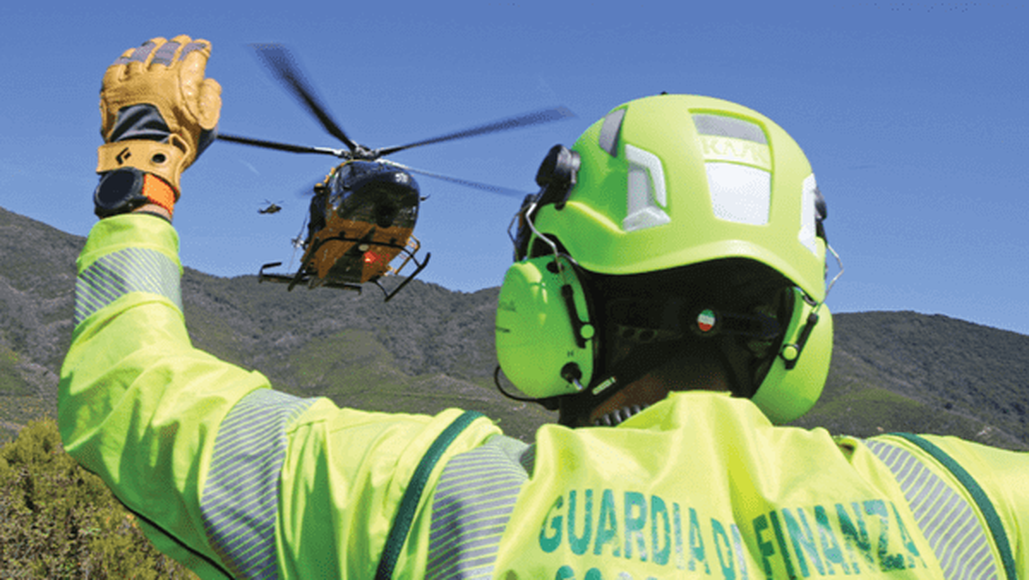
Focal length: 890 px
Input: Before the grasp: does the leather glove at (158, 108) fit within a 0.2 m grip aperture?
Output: Yep.
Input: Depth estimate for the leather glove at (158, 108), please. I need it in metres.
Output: 0.871 m.
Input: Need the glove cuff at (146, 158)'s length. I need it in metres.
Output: 0.084 m.
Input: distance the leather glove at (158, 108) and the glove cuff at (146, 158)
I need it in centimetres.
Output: 6.9 cm.
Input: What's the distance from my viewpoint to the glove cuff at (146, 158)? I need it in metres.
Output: 0.830 m.
